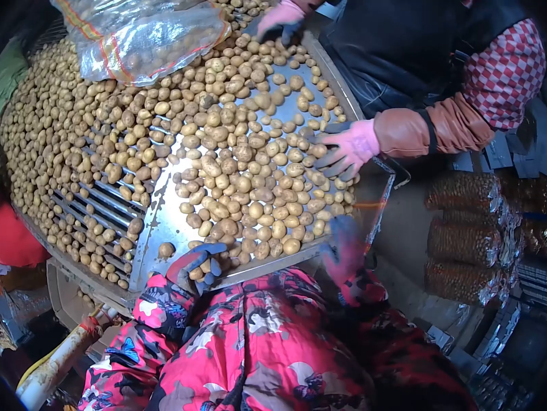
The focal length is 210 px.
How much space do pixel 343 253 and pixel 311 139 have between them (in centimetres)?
26.0

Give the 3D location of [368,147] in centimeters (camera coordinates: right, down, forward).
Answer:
(20.3, -12.4, 40.7)

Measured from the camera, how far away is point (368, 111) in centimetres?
44.8

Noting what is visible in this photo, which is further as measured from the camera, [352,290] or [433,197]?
[433,197]

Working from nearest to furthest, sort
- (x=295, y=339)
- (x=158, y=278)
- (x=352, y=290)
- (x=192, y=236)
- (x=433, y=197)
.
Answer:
(x=295, y=339) → (x=158, y=278) → (x=352, y=290) → (x=192, y=236) → (x=433, y=197)

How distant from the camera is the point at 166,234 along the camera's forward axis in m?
0.444

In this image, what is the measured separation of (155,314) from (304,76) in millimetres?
622

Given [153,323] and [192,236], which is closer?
[153,323]

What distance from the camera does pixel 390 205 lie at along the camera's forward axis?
1.169 meters

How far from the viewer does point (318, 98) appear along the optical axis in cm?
48.7

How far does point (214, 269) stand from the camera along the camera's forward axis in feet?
1.163

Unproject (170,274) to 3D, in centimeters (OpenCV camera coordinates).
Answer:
(-18.2, 12.2, 32.7)

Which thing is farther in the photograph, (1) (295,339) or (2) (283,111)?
(2) (283,111)

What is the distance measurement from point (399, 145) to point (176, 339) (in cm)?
55.7

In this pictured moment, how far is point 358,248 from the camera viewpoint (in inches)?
16.39

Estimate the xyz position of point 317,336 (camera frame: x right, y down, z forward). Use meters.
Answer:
(0.055, 0.161, 0.220)

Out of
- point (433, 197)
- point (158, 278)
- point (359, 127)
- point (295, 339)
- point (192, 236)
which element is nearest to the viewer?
point (295, 339)

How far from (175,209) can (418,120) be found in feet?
1.785

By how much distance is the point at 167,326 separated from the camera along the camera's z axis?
0.285 m

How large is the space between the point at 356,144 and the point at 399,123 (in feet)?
0.354

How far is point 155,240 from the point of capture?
1.441 ft

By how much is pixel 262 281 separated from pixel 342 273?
0.653 ft

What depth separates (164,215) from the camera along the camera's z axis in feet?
1.450
